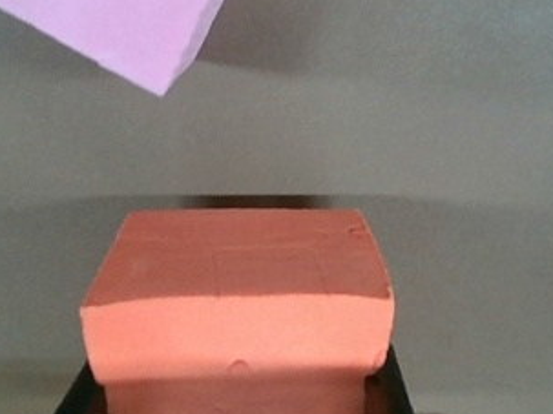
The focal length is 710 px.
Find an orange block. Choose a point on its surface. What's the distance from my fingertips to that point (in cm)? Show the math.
Where the fingertips would meet: pixel (242, 376), depth: about 16.4 cm
Orange block: pixel (238, 325), depth: about 13.8 cm
Ahead = object depth - fingertip depth = 13.8 - 16.4 = -2.6 cm
Right of the fingertips: about 0.1 cm
Down from the fingertips: about -1.9 cm
Straight-line distance = sqrt(ahead^2 + right^2 + down^2) = sqrt((-2.6)^2 + 0.1^2 + (-1.9)^2) = 3.2 cm
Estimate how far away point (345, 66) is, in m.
0.204
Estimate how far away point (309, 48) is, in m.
0.203
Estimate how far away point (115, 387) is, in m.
0.138
